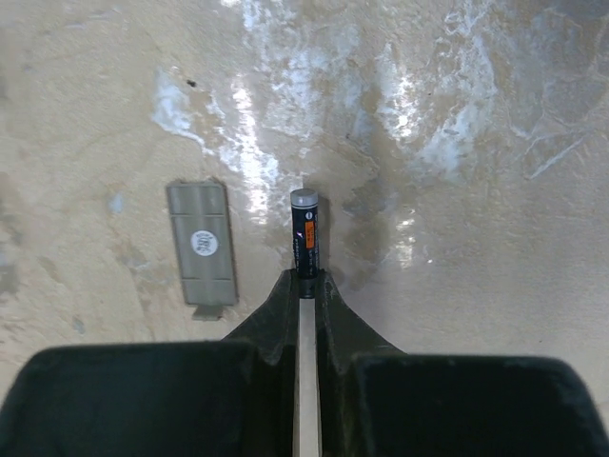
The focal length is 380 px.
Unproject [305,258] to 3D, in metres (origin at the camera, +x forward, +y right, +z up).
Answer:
(0.138, -0.002, -0.009)

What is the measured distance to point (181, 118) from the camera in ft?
0.454

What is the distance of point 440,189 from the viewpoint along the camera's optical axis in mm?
139

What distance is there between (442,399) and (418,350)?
0.471ft

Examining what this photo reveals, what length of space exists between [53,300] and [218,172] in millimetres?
106

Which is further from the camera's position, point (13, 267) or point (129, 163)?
point (13, 267)

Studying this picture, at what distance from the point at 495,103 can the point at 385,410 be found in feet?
0.413

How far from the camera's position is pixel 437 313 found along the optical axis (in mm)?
158

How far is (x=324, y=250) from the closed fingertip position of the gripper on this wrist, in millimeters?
13

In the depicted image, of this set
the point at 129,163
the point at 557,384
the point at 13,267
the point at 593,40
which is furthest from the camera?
the point at 13,267

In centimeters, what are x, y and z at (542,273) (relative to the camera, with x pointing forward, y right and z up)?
(14.7, 9.2, -1.6)

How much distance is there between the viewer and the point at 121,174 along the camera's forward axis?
0.149 metres

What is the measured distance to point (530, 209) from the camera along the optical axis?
0.139 meters

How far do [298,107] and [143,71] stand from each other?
0.189 feet

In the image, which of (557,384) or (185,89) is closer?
(557,384)

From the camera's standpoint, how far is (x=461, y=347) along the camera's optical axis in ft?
0.535

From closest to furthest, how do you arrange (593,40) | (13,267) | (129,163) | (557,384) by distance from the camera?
(557,384) → (593,40) → (129,163) → (13,267)

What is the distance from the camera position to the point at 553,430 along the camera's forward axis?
0.098 feet

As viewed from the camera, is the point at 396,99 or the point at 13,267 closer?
the point at 396,99

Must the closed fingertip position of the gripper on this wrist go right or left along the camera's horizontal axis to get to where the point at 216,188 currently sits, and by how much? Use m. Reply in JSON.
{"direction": "left", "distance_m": 0.036}

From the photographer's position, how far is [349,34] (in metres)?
0.123

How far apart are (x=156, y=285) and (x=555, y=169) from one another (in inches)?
6.54

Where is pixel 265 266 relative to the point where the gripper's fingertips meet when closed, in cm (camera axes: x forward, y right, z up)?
(0.8, -1.8, 0.5)

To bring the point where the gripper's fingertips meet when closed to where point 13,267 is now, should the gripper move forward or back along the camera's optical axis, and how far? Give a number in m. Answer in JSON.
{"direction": "forward", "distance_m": 0.020}

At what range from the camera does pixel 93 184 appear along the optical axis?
5.95 inches

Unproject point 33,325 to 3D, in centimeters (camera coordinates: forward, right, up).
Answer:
(18.1, -13.6, -4.4)

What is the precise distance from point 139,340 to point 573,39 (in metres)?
0.209
